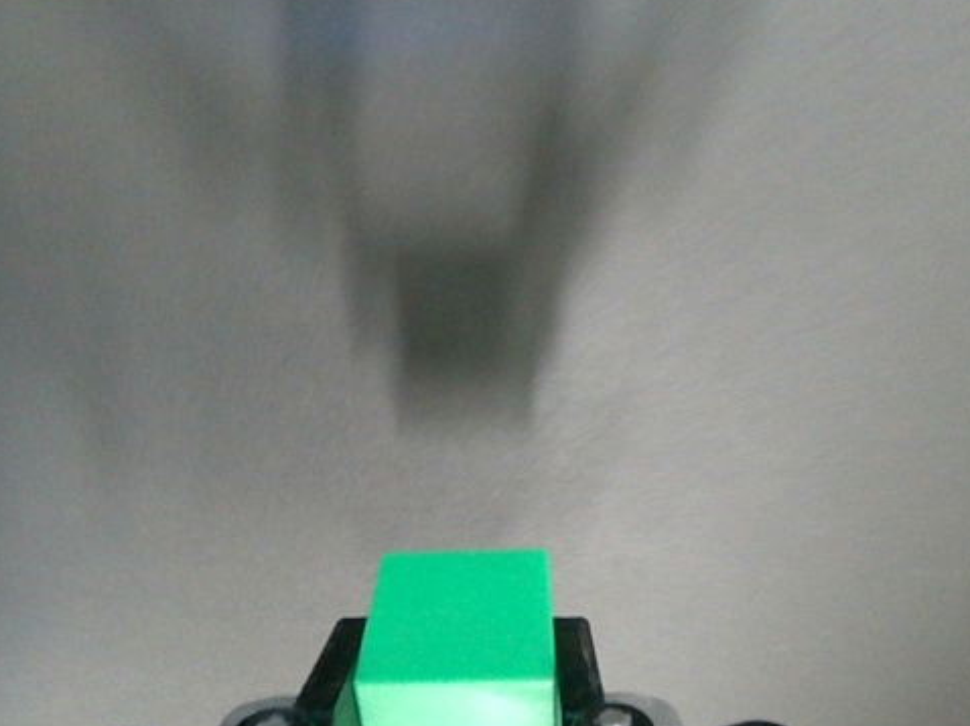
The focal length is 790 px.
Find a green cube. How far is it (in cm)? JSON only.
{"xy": [455, 680], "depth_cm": 13.3}
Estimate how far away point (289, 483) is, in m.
0.224
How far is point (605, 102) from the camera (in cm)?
16.2
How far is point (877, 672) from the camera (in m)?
0.258
